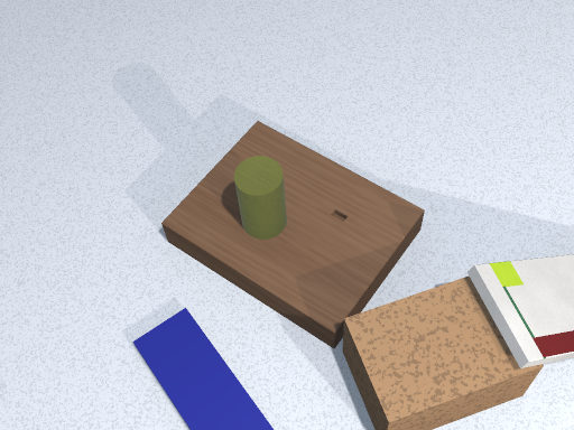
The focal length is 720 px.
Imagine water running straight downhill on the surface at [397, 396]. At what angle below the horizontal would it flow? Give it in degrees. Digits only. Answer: 0
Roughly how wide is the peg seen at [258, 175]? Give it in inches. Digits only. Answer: 1.0
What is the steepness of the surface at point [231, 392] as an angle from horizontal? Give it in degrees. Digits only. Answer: 0
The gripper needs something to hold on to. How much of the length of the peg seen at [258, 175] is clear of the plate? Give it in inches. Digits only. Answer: 1.7
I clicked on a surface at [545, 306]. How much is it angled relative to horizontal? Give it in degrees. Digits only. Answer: 25
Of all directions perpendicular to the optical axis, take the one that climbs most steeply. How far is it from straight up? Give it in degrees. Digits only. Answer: 57
